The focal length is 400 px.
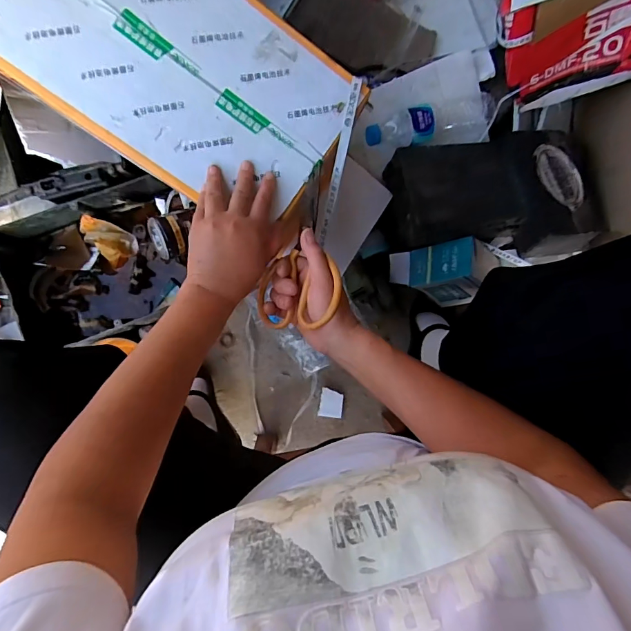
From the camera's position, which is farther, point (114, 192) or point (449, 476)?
point (114, 192)

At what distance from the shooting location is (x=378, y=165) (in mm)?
733

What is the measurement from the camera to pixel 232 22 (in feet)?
1.496

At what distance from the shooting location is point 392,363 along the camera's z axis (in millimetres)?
410

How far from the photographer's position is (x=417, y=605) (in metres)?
0.189

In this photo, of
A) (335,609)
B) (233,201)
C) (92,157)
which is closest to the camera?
(335,609)

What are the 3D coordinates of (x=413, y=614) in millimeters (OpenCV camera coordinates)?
(46, 140, 186)

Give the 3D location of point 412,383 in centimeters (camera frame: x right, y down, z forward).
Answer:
(9.8, 6.8, 40.0)

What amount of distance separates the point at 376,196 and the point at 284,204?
277 mm

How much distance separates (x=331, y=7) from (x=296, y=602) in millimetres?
849

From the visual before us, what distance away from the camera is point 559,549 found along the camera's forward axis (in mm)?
192

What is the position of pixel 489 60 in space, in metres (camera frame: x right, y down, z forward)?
(0.315, -0.461, 0.718)

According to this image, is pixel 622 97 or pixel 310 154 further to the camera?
pixel 622 97

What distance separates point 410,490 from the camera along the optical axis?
0.795 ft

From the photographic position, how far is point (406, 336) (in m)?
0.835

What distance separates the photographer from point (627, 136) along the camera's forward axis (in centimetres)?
67.9

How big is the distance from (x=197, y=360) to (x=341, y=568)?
24.6 cm

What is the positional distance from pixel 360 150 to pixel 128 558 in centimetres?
69.8

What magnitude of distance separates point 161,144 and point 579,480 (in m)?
0.530

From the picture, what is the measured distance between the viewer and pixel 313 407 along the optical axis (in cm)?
86.1

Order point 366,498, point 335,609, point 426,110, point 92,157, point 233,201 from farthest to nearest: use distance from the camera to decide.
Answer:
point 92,157 → point 426,110 → point 233,201 → point 366,498 → point 335,609

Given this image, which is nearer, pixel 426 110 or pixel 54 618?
pixel 54 618

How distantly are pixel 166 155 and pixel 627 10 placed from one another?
27.63 inches
